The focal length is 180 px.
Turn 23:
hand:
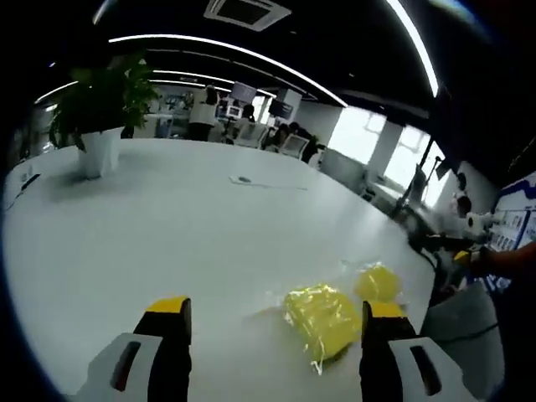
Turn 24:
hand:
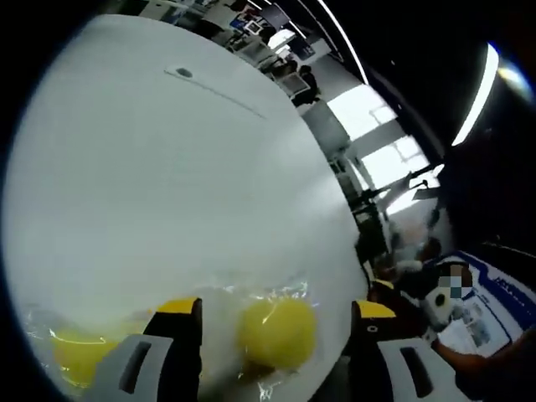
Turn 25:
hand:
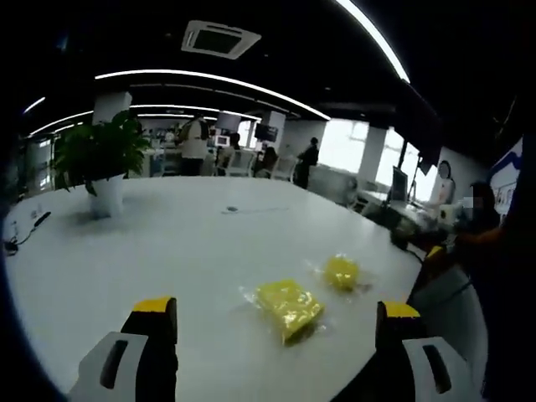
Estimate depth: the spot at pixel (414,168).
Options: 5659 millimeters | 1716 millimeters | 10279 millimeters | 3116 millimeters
3116 millimeters
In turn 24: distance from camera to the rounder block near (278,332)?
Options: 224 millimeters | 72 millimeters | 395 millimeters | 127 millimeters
127 millimeters
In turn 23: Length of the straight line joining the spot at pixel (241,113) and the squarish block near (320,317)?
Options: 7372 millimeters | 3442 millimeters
3442 millimeters
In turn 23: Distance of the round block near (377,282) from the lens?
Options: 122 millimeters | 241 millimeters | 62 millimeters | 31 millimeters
241 millimeters
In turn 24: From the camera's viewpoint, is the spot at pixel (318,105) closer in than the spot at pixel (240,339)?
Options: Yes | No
No
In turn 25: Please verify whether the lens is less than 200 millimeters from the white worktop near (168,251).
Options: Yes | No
No
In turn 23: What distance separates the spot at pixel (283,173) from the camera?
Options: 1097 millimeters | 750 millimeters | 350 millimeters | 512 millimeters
750 millimeters
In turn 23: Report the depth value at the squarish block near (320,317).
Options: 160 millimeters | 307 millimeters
160 millimeters
